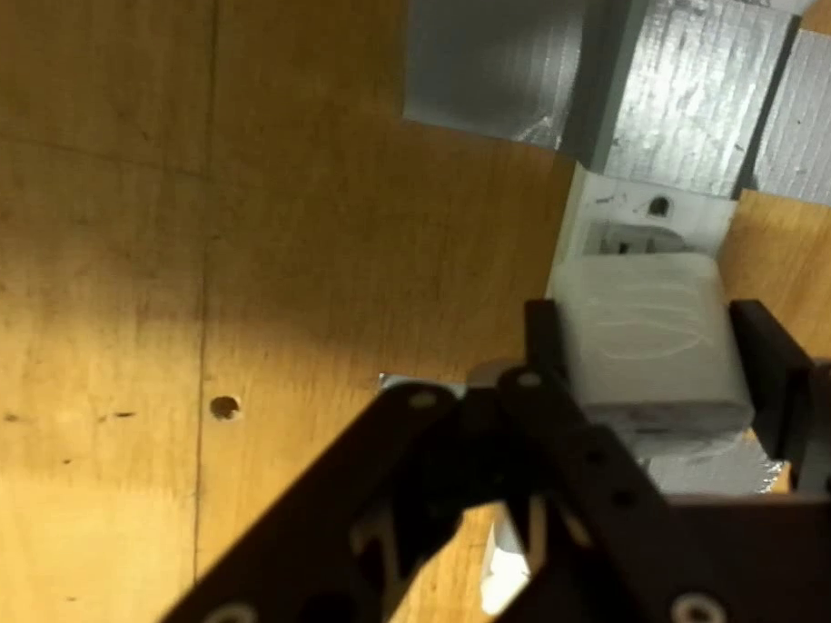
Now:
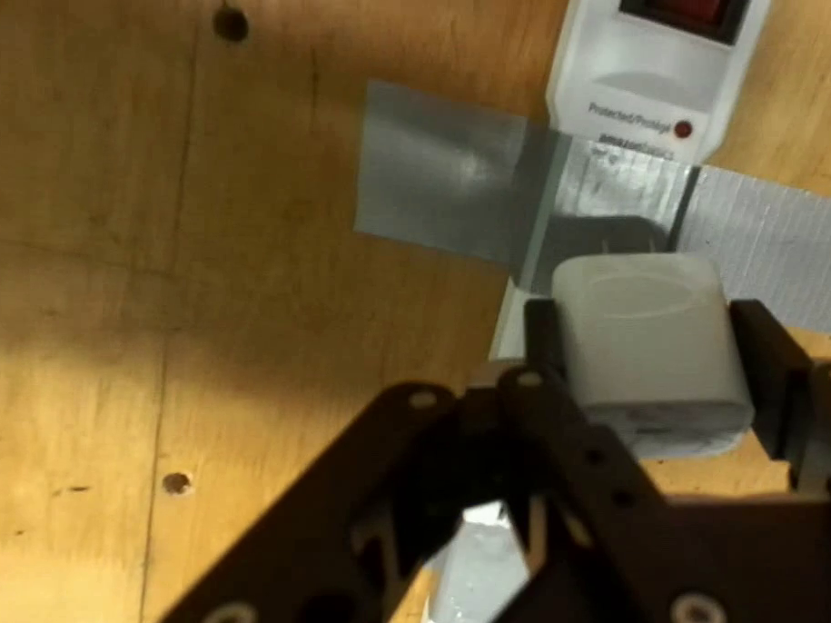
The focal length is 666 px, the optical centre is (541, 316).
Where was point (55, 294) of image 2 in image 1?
[86, 200]
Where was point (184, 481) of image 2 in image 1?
[233, 406]
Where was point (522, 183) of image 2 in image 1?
[589, 58]
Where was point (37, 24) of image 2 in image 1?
out of view
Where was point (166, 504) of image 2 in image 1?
[215, 430]
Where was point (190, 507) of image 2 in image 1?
[239, 433]
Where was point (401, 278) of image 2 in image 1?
[456, 173]
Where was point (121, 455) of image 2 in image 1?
[165, 377]
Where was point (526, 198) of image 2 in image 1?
[593, 75]
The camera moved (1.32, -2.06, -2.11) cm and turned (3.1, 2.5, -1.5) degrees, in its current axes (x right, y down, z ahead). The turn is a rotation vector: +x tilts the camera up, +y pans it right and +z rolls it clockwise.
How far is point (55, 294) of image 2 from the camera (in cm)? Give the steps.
Same point in image 1: (86, 200)
Lens distortion: small
Corrected for the turn = (86, 200) rotated by (-3.1, -2.5, 1.5) degrees = (49, 221)
Disparity in y = 221 − 294 = -73 px
Pixels from centre = 221 − 316 = -95 px
Depth = (focal length × move down − pixels from centre × move ahead) / disparity = (666 × (-2.06) − (-95) × (-2.11)) / (-73) = (-1371.96 − 200.45) / (-73) = -1572.41 / (-73) = 21.5 cm
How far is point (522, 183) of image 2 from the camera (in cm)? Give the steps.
Same point in image 1: (589, 58)
Lens distortion: small
Corrected for the turn = (589, 58) rotated by (-3.1, -2.5, 1.5) degrees = (565, 100)
Disparity in y = 100 − 183 = -83 px
Pixels from centre = 100 − 316 = -216 px
Depth = (focal length × move down − pixels from centre × move ahead) / disparity = (666 × (-2.06) − (-216) × (-2.11)) / (-83) = (-1371.96 − 455.76) / (-83) = -1827.72 / (-83) = 22.0 cm
